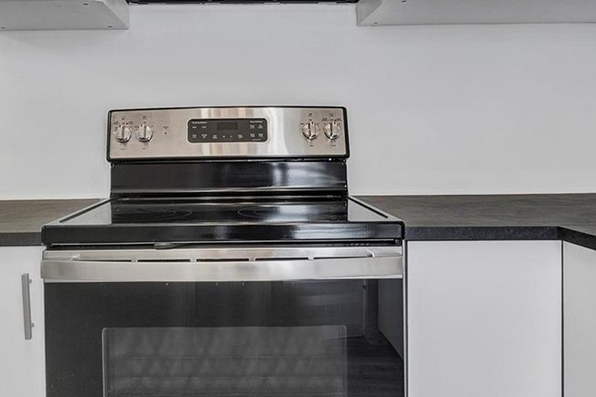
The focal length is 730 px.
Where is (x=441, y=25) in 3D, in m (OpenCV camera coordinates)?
(0.44, -0.53, 2.26)

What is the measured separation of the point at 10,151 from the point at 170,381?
104 centimetres

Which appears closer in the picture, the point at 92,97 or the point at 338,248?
the point at 338,248

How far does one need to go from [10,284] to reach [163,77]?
894 millimetres

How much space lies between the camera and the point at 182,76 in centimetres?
220

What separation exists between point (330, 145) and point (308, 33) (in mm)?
367

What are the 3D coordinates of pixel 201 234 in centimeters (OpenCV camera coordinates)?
(-20, 7, 152)

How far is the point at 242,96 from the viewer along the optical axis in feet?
7.28

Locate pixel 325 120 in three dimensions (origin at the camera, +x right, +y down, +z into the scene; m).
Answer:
(0.08, -0.23, 2.16)

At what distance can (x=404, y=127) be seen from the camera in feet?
7.44

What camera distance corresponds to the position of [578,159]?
7.63 feet

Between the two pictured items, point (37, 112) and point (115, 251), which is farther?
point (37, 112)

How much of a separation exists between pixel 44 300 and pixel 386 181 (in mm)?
1134

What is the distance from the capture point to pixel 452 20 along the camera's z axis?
2.19m

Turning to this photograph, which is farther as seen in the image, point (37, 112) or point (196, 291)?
point (37, 112)

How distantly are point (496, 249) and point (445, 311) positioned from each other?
0.56 feet

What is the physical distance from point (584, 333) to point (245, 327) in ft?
2.24

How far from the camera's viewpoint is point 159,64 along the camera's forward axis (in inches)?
86.6

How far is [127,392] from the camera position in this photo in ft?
5.02

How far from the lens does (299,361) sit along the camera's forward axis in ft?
5.11

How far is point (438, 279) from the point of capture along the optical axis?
1619 millimetres
